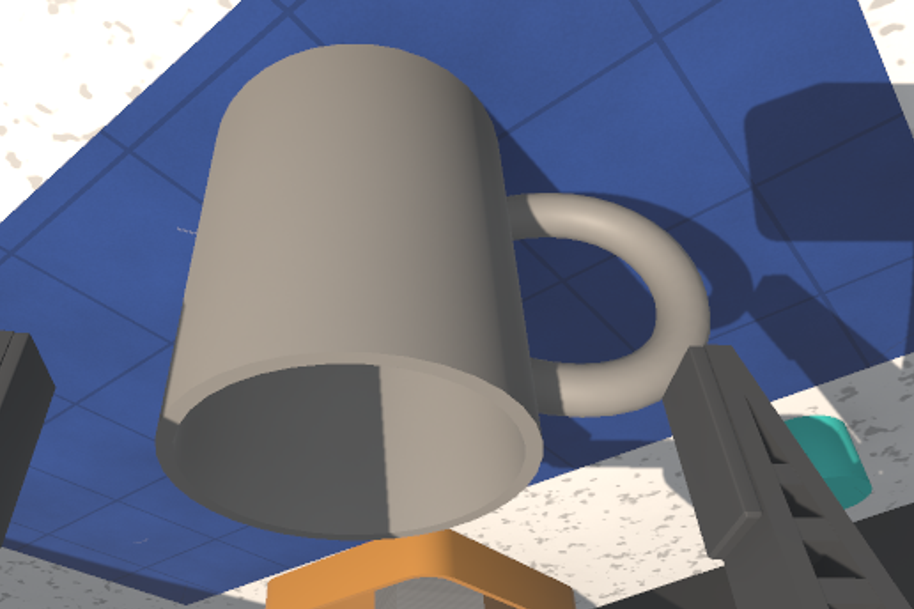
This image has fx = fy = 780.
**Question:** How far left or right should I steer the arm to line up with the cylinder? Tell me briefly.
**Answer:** Probably 15.8 centimetres to the right.

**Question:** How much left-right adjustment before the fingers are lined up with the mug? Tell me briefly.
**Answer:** From here, 0.3 centimetres to the right.

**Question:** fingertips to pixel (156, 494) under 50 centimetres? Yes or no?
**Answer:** Yes.

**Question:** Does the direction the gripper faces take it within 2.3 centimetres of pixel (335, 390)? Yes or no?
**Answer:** No.

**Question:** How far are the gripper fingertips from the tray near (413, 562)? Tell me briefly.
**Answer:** Around 24.4 centimetres, I'd say.

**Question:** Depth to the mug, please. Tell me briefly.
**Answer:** Its depth is about 12.1 centimetres.

